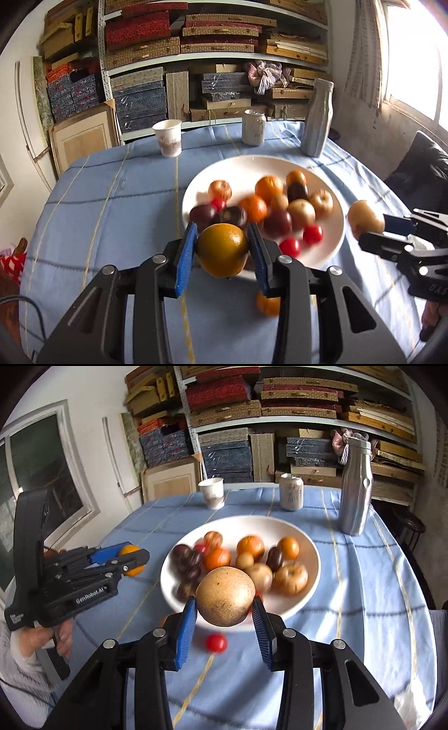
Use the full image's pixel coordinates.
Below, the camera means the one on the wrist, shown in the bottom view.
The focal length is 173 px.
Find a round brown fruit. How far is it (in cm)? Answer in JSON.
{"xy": [225, 595], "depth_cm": 11.0}
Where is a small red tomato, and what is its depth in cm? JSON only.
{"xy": [216, 643], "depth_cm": 18.4}
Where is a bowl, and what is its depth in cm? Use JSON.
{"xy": [314, 567], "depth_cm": 23.1}
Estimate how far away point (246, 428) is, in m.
1.01
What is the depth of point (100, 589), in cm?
10.8
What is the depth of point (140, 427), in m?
1.19
